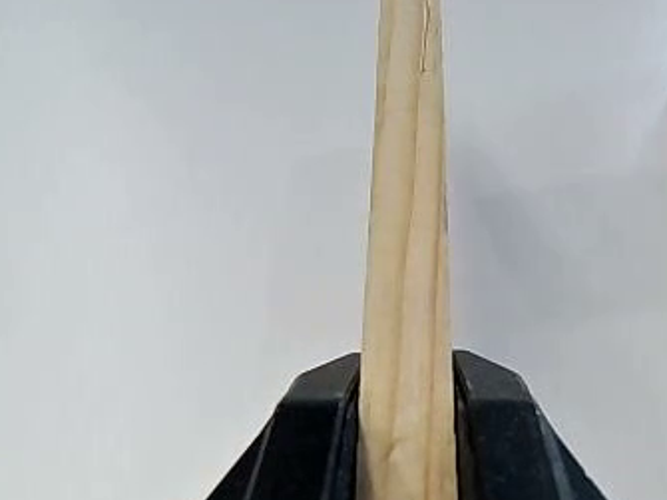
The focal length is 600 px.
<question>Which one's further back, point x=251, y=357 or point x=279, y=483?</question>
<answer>Point x=251, y=357.</answer>
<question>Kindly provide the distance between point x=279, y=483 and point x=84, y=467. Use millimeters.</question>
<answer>Approximately 68 mm.</answer>
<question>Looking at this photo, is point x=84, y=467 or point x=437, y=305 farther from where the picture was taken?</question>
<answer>Point x=84, y=467.</answer>
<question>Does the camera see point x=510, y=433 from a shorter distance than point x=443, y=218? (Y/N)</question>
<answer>Y.</answer>
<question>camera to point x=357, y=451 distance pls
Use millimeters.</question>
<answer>Approximately 71 mm.</answer>
